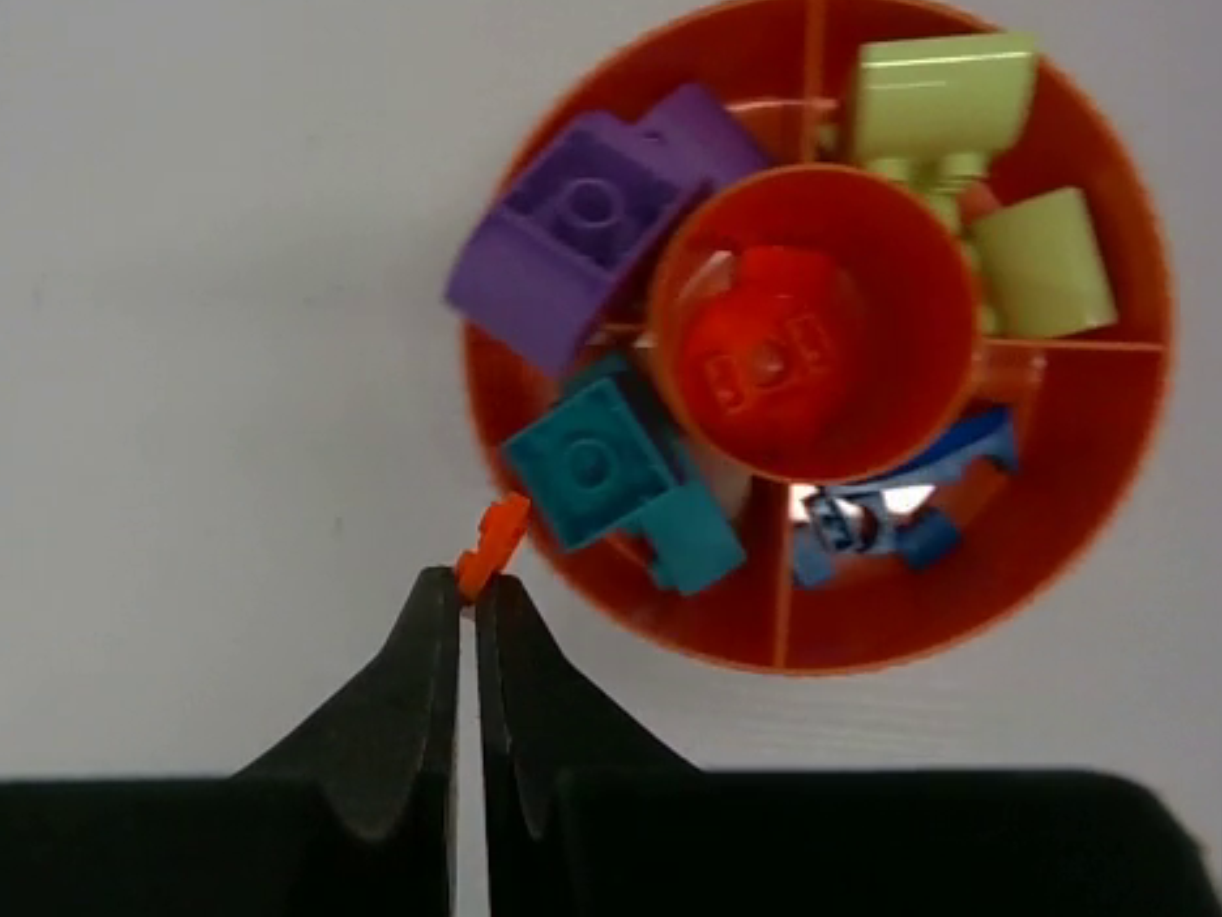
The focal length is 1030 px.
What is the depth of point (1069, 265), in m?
0.229
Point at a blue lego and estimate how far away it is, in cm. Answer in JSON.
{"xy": [607, 468], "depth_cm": 24.4}
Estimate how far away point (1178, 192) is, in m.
0.289
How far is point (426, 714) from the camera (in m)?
0.089
